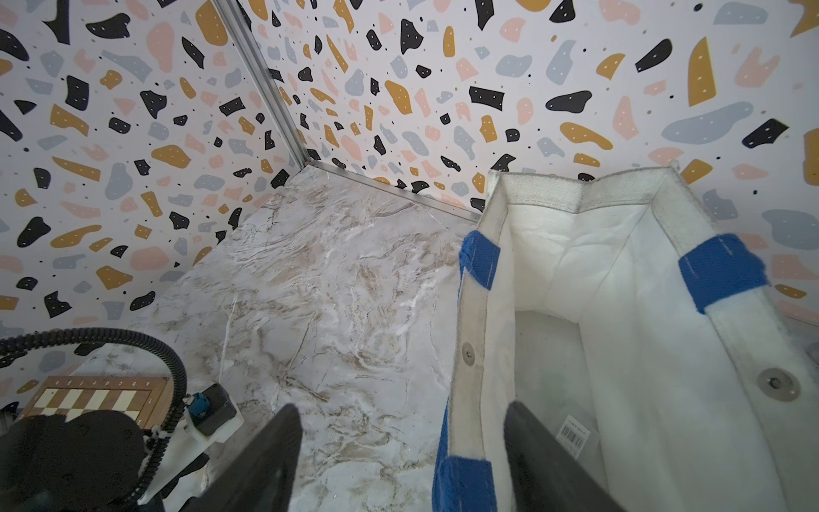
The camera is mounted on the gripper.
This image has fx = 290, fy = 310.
Euclidean distance, fingertips → the canvas bag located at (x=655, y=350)? Roughly is fine. Spell it out.
Twenty-five centimetres.
